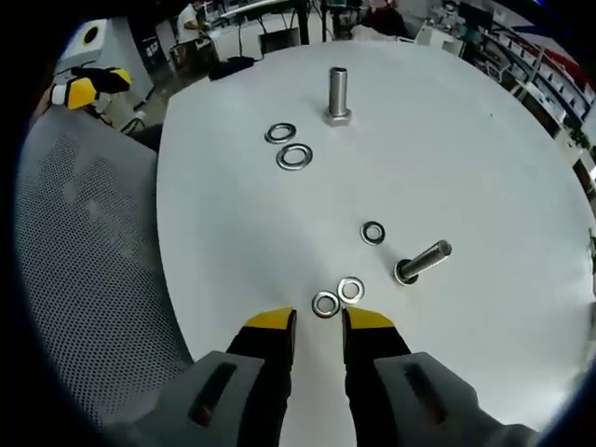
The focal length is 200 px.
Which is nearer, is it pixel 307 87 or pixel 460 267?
pixel 460 267

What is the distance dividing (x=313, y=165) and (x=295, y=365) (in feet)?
0.565

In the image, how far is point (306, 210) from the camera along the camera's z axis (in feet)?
0.536

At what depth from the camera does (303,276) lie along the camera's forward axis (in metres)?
0.140

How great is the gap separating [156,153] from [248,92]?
185mm

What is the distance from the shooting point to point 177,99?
0.321 metres

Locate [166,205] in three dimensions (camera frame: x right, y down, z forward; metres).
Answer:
(-0.167, -0.019, 0.181)

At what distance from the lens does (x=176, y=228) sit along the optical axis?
166 millimetres

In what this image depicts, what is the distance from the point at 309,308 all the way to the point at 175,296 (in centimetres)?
12.1

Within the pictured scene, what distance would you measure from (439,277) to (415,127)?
7.40 inches

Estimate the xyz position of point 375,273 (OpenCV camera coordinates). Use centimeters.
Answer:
(4.7, 3.8, 13.8)

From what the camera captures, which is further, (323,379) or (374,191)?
(374,191)

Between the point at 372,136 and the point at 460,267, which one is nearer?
the point at 460,267

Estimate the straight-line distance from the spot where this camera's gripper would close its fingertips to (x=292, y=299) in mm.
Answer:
26

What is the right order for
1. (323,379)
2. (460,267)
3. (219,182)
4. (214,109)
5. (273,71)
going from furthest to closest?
(273,71) > (214,109) > (219,182) > (460,267) > (323,379)

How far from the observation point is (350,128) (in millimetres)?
207

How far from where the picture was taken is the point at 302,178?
7.03 inches

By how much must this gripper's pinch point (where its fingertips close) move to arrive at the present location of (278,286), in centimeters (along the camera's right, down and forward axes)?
(-3.5, -0.8, 1.1)

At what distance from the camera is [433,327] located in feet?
0.376

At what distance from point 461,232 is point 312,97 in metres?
0.255

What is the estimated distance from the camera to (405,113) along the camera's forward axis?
8.76 inches

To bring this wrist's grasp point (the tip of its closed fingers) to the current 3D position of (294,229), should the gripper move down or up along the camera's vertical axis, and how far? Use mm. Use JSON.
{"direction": "up", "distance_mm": 49}

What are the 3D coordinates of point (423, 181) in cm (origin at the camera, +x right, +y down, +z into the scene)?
(11.1, -4.1, 17.1)

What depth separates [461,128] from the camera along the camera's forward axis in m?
0.215

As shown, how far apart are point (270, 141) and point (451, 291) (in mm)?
231

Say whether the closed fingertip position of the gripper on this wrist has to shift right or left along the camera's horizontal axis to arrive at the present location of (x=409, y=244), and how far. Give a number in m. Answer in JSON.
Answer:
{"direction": "right", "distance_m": 0.067}

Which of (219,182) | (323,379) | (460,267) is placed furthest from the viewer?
(219,182)
